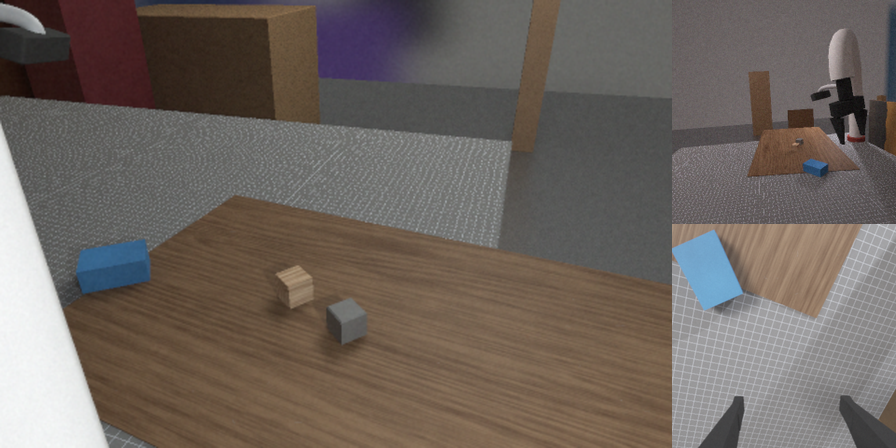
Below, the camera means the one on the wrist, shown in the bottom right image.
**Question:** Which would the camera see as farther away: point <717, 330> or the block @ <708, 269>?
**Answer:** It's point <717, 330>.

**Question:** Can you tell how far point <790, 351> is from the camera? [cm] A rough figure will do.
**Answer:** Looks like 28 centimetres.

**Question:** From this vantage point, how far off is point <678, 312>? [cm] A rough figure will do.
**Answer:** It's roughly 23 centimetres from the lens.

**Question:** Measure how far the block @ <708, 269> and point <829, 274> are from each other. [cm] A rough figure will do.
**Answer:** approx 16 centimetres

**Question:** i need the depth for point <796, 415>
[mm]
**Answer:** 329 millimetres or so.

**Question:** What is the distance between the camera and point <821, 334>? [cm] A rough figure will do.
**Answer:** Its depth is about 29 centimetres.

